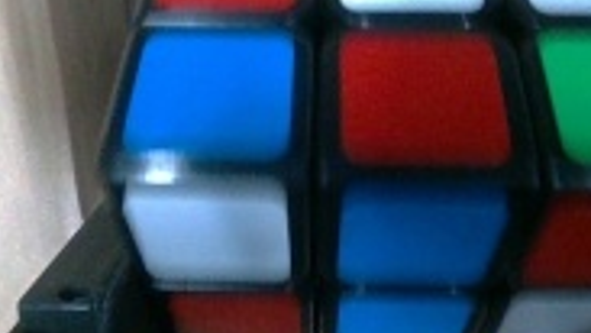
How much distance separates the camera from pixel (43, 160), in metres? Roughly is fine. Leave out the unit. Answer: 0.15
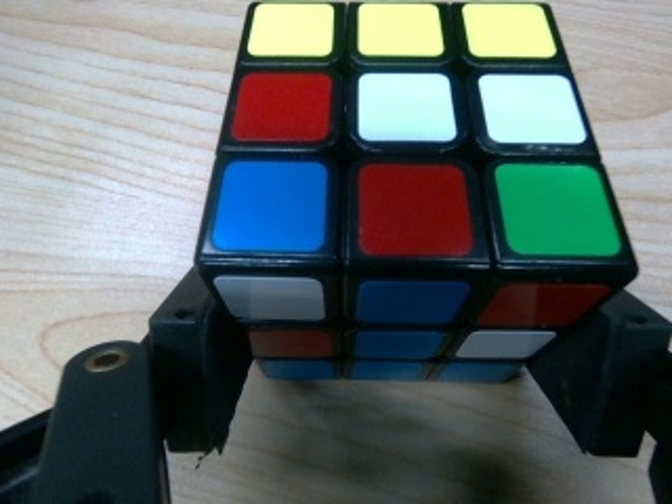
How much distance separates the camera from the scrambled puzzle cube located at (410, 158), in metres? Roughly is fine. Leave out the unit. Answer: 0.06
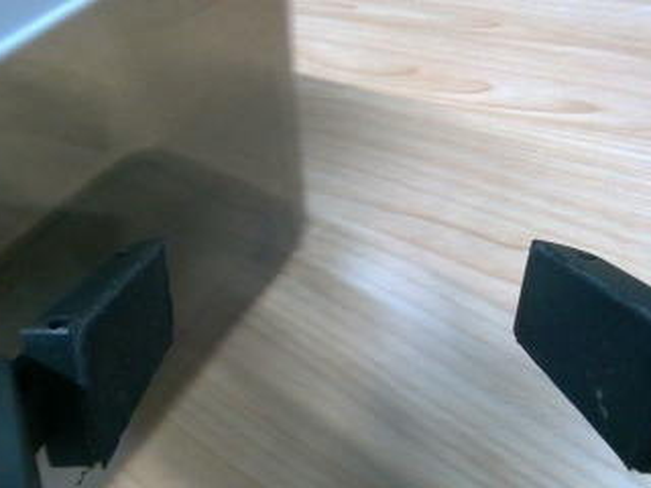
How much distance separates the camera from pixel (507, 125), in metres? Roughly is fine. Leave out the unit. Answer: 0.21
